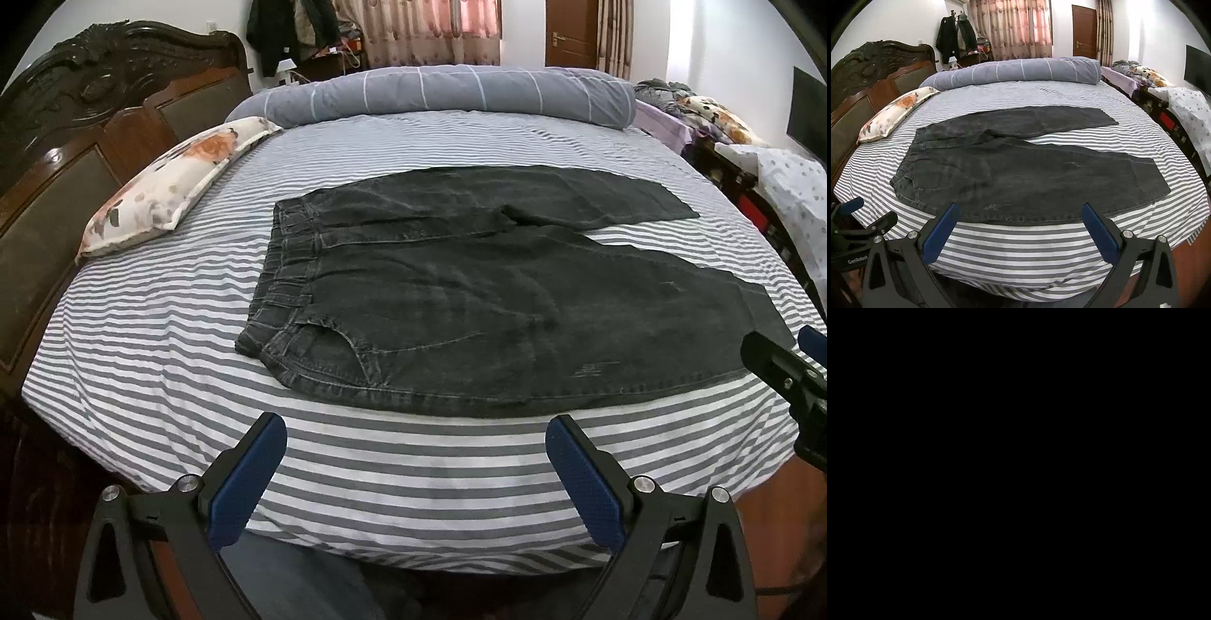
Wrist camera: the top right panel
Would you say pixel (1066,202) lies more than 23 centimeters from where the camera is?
yes
